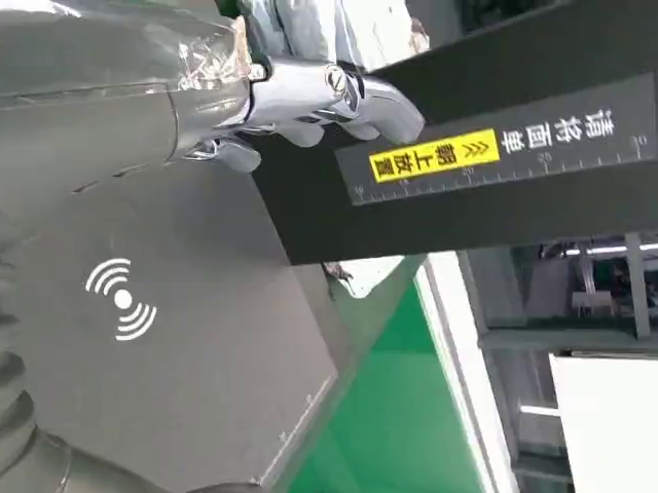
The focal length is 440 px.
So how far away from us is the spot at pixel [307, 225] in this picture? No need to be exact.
It's about 39 cm away.
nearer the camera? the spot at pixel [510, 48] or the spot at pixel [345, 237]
Looks like the spot at pixel [510, 48].
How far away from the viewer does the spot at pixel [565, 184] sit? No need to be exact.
Somewhere near 28 cm.
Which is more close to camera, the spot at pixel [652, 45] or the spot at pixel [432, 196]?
The spot at pixel [652, 45] is nearer the lens.
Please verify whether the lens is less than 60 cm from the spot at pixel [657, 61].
Yes.
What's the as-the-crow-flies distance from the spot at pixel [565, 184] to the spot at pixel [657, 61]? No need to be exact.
Around 8 cm.
